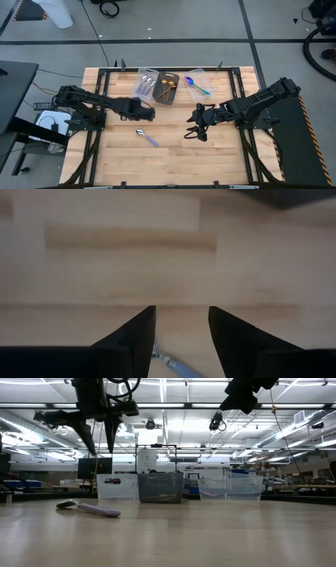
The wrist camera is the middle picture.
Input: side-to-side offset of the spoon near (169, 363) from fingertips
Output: Left 0.4 in.
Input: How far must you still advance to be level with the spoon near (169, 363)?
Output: 3.2 in.
